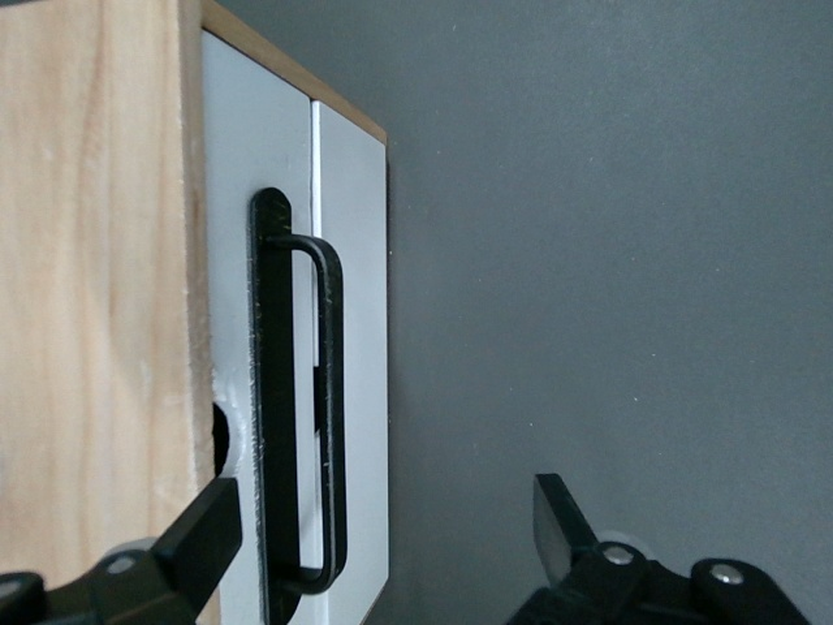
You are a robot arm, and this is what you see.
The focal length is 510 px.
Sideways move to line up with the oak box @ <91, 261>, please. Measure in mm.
115 millimeters left

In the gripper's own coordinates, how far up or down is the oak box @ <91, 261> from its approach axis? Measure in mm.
81 millimeters up

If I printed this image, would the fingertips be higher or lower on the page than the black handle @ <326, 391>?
lower

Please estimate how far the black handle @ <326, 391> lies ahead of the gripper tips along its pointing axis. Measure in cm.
6.4 centimeters

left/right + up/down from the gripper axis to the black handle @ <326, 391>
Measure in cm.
3.2 centimeters left and 2.4 centimeters up

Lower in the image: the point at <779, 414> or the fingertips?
the fingertips

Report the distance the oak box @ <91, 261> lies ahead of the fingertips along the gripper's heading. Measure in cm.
3.3 centimeters

